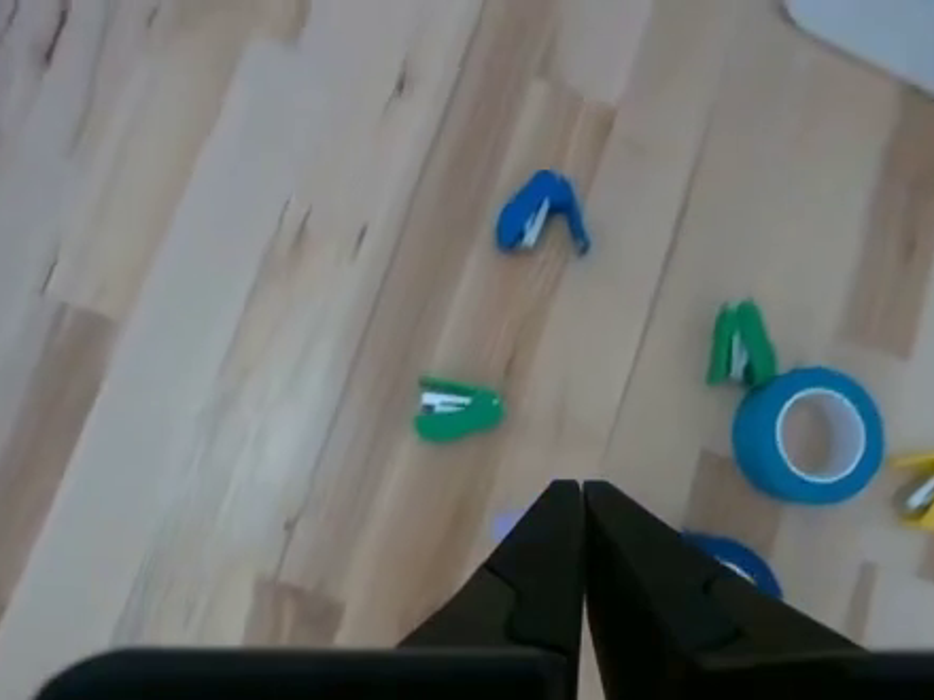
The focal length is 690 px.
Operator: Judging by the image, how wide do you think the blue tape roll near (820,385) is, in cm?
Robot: 6.4 cm.
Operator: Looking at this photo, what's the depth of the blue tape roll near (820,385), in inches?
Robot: 12.1 in.
